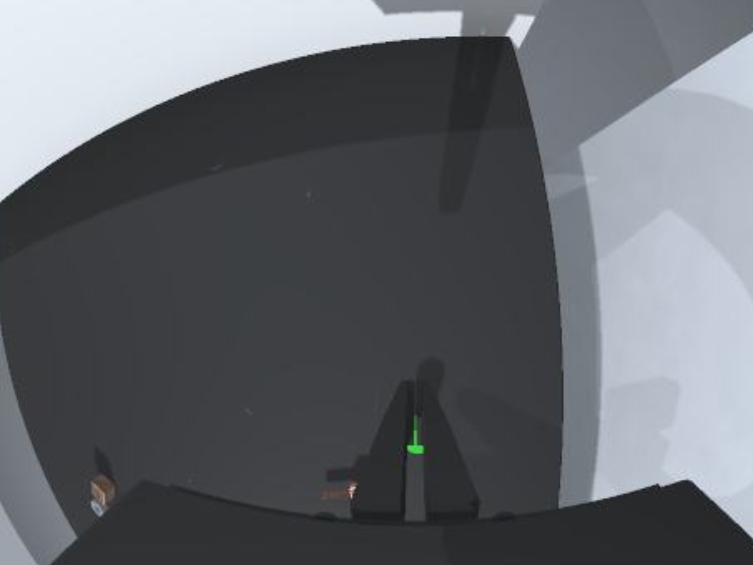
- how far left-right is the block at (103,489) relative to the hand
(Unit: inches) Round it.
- Approximately 12 in left.
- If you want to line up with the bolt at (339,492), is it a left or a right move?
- Left!
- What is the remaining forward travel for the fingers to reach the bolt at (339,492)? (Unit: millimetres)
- Close to 36 mm.
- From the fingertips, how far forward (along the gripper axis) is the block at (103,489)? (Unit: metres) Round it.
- Roughly 0.02 m.
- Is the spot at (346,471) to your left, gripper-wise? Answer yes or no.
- yes
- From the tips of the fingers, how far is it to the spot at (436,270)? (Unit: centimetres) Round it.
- The spot at (436,270) is 8 cm away.
